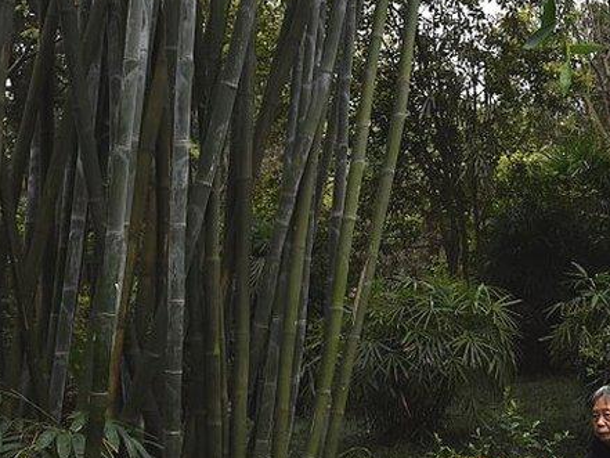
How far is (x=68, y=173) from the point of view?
2743mm

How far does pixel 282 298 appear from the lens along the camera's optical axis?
9.21 feet

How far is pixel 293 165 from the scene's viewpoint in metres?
2.77

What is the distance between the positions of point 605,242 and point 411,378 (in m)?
2.82

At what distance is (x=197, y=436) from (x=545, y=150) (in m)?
5.97

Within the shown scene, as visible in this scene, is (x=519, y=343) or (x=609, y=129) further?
(x=609, y=129)

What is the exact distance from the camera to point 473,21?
344 inches

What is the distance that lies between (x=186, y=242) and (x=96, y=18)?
1.69 feet

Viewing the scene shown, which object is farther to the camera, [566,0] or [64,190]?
[566,0]

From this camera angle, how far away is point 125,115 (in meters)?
2.25

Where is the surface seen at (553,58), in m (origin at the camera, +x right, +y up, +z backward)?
(1.98, 1.36, -8.94)

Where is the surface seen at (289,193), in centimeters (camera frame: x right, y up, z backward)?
(-4, 9, -278)

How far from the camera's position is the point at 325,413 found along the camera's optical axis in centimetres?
288

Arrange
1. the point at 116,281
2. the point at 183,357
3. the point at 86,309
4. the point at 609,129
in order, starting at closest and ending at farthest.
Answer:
the point at 116,281 → the point at 183,357 → the point at 86,309 → the point at 609,129

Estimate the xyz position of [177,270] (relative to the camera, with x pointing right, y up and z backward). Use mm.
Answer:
(-267, -88, -2445)

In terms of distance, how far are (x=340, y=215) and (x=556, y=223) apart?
4.95 metres

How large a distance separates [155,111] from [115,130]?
24 cm

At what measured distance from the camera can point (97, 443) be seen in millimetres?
2185

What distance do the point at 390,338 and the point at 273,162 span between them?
197 inches

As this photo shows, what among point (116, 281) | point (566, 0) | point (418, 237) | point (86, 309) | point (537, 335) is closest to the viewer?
point (116, 281)

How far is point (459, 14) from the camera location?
28.5 ft

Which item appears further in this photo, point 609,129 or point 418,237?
point 609,129

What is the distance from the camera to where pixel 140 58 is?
227 centimetres
